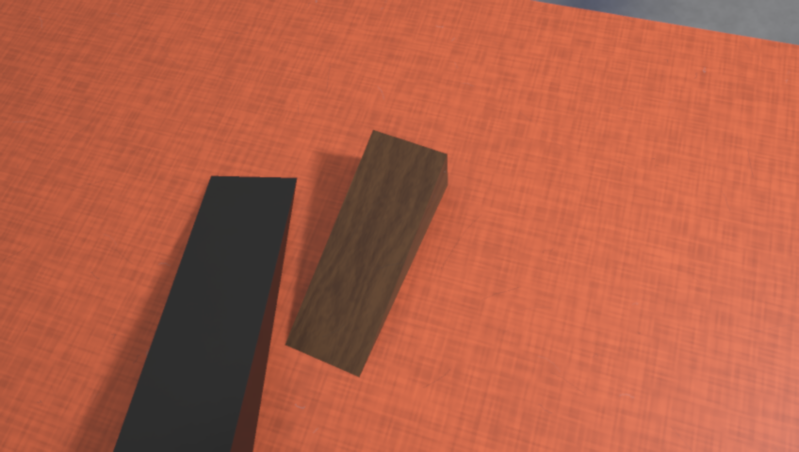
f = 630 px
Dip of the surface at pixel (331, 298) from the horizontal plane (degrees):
16
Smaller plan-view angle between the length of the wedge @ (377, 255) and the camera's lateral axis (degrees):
66
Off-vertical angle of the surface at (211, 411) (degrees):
78
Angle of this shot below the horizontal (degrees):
64
